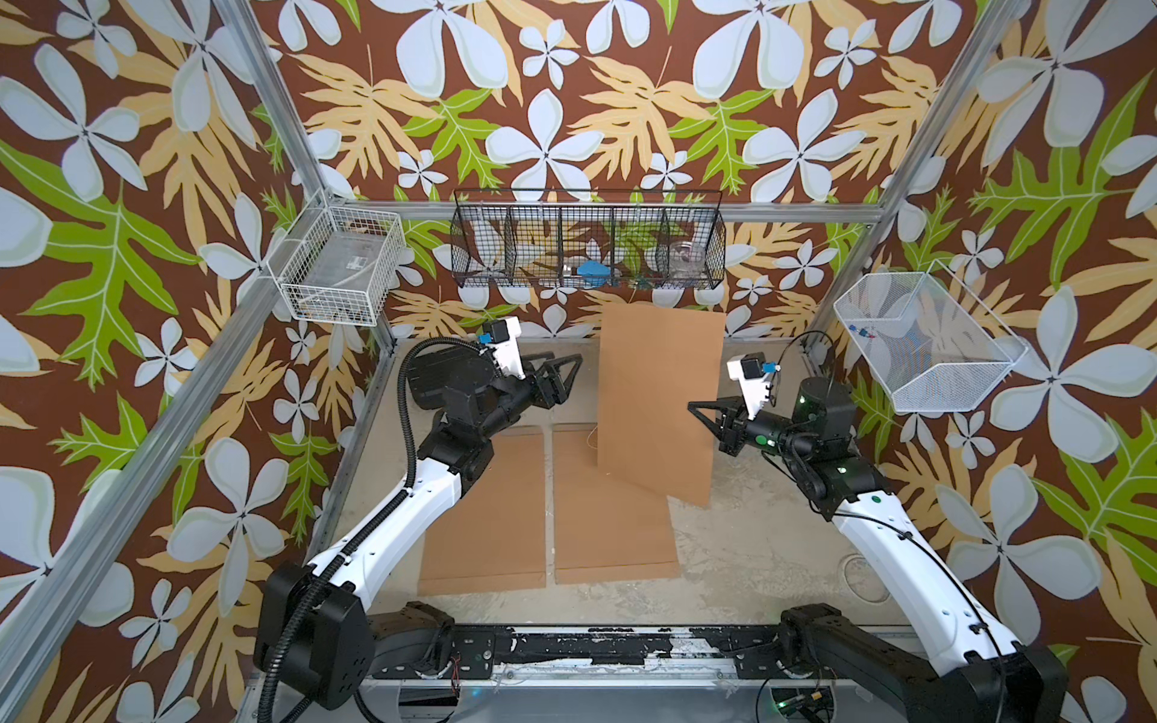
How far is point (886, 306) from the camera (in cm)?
97.2
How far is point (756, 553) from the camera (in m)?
0.872
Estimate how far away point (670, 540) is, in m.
0.893
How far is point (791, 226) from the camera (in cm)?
100.2
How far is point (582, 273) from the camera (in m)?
0.962
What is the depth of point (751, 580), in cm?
84.3
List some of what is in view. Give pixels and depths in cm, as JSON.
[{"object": "white wire basket", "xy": [355, 249], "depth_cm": 92.3}, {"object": "black wire basket", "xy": [600, 239], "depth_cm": 101.1}, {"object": "blue object in basket", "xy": [595, 274], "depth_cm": 95.4}, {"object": "white mesh basket", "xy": [920, 332], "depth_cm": 86.6}]
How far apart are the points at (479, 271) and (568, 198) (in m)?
0.302
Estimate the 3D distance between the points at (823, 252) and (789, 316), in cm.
20.5
